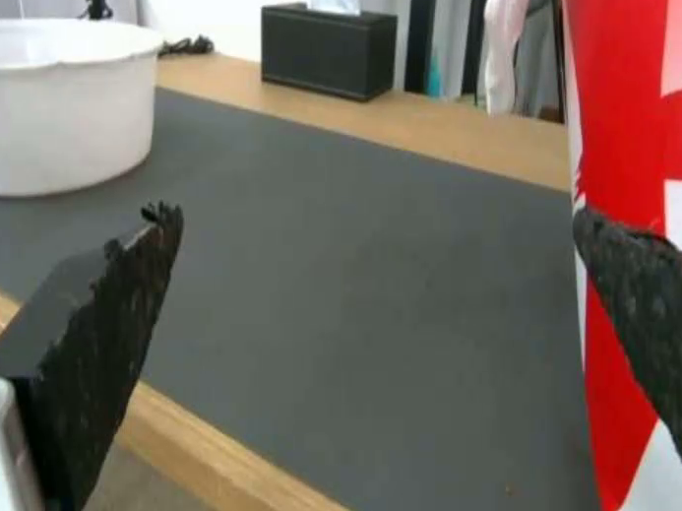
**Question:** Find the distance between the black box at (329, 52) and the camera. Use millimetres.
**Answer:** 760 millimetres

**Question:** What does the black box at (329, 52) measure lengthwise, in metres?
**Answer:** 0.225 metres

